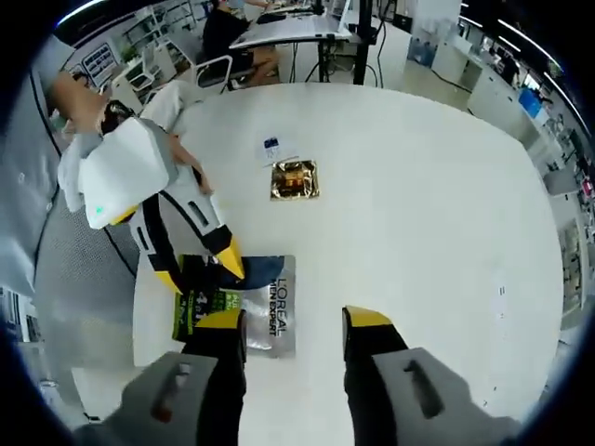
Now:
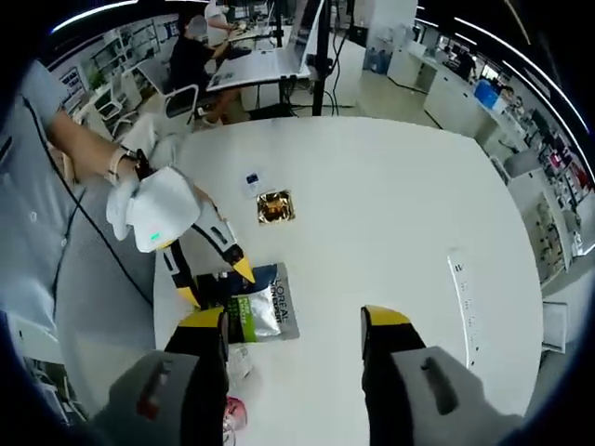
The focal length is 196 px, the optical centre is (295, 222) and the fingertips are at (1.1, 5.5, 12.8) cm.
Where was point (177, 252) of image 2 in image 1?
[153, 228]
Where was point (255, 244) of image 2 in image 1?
[260, 226]
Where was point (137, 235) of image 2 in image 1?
[86, 206]
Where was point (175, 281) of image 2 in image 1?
[152, 262]
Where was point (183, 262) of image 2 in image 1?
[164, 240]
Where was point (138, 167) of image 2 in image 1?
[103, 120]
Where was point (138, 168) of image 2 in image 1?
[103, 122]
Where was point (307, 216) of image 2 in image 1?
[331, 195]
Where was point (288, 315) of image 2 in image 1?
[286, 327]
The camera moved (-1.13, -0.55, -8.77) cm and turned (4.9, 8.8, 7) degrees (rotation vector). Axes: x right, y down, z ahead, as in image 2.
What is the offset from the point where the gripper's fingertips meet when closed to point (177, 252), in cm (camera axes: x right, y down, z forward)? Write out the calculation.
In image 1: (153, 228)
Lens distortion: too large to triangulate
Estimated depth ~ 22.6 cm
Right of the camera ~ -15.8 cm
Down from the camera ~ 4.0 cm
From the fingertips = (right, down, depth) - fingertips = (-15.8, 4.0, 22.6) - (1.1, 5.5, 12.8) = (-16.9, -1.5, 9.8) cm
Is that point where the fingertips would close? no
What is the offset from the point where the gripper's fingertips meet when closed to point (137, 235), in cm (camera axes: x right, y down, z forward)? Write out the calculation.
In image 1: (86, 206)
Lens distortion: too large to triangulate
Estimated depth ~ 13.4 cm
Right of the camera ~ -14.3 cm
Down from the camera ~ 1.2 cm
From the fingertips = (right, down, depth) - fingertips = (-14.3, 1.2, 13.4) - (1.1, 5.5, 12.8) = (-15.4, -4.3, 0.6) cm
Is that point where the fingertips would close? no
